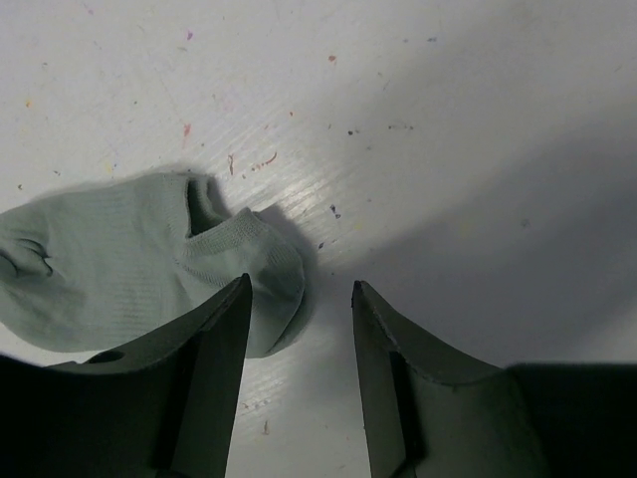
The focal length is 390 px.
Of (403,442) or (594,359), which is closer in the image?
(403,442)

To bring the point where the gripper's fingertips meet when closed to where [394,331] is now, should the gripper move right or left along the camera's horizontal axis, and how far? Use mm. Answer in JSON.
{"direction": "right", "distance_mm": 25}

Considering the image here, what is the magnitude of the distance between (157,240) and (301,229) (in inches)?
2.55

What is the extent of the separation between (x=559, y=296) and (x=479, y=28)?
0.108 m

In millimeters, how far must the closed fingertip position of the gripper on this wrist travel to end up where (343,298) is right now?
28

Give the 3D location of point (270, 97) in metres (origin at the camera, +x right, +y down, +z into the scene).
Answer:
(-0.020, -0.063, 0.169)

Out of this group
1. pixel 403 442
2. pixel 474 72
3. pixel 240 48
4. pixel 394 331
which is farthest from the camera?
pixel 240 48

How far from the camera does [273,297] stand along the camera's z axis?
16.2cm

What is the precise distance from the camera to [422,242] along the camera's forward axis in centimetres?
16.0

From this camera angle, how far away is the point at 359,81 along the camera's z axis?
159 millimetres

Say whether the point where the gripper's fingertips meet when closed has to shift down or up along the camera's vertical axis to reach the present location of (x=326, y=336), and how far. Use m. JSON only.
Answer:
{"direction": "down", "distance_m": 0.024}

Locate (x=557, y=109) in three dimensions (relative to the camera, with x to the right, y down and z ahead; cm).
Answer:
(9.0, -4.9, 14.4)

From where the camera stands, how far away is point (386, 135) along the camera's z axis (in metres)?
0.159

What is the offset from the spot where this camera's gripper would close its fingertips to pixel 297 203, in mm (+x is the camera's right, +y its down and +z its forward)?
(-3, -34, 22)

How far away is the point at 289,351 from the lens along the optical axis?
7.05 inches

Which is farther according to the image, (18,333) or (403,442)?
(18,333)

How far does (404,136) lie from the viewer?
158mm

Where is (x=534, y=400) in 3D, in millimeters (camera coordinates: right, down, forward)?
(18, 13, 32)

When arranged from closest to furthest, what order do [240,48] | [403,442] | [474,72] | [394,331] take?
1. [403,442]
2. [394,331]
3. [474,72]
4. [240,48]

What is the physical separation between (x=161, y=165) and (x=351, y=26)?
0.106 metres

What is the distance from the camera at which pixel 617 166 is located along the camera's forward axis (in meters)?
0.141

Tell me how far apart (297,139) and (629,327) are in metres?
0.149

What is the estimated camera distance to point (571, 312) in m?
0.149

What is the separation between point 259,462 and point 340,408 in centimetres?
5.2

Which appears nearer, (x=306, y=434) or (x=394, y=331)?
(x=394, y=331)

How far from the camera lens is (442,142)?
15.4cm

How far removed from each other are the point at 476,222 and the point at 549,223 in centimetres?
2.7
